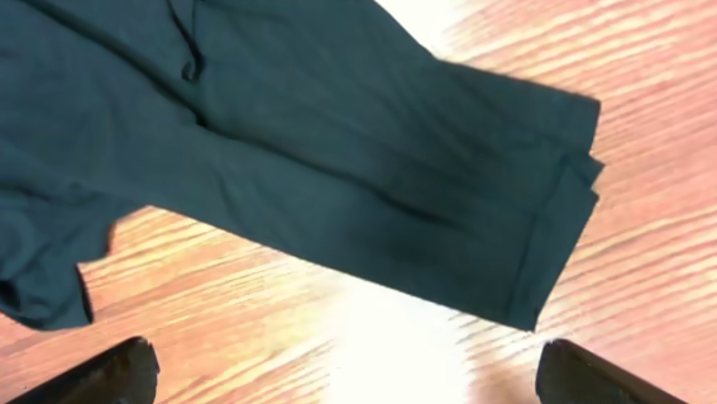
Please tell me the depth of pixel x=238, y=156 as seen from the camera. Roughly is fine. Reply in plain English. The distance between the lens and pixel x=238, y=156 is 32 cm.
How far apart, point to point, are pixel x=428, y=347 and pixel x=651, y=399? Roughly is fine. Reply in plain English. distance from pixel x=428, y=347 to pixel x=651, y=399 is roughly 29 cm
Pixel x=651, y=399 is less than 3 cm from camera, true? No
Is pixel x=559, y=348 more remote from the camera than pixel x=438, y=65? No
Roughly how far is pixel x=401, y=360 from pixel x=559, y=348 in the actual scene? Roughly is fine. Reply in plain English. Measured point to point, pixel x=401, y=360 and pixel x=559, y=348 are 28 cm apart.
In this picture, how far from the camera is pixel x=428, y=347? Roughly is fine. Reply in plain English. From the viewpoint of this photo, pixel x=428, y=347 is 34 cm away.
